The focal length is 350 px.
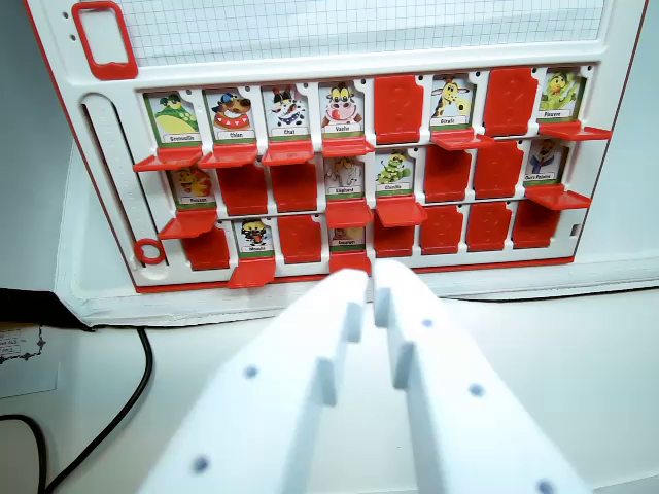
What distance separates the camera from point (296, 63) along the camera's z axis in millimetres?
192

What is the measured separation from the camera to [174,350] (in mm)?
263

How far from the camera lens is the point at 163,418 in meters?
0.246

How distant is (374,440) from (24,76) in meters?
0.348

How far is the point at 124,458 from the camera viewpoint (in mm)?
237

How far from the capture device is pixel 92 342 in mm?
265

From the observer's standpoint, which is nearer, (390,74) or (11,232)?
(390,74)

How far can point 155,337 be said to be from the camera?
267 millimetres

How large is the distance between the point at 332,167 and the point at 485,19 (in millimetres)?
113

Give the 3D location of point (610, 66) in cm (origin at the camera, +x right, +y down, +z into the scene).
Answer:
(15.4, -9.2, 19.5)

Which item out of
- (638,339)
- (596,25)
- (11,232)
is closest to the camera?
(596,25)

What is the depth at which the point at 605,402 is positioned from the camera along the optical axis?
0.809 feet

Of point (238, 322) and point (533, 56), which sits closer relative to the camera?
point (533, 56)

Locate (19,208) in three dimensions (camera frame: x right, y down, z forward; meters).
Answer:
(-0.203, -0.017, 0.232)

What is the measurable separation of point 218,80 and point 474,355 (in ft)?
0.611

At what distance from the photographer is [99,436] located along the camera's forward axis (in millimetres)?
233

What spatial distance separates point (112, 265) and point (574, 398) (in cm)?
34.7
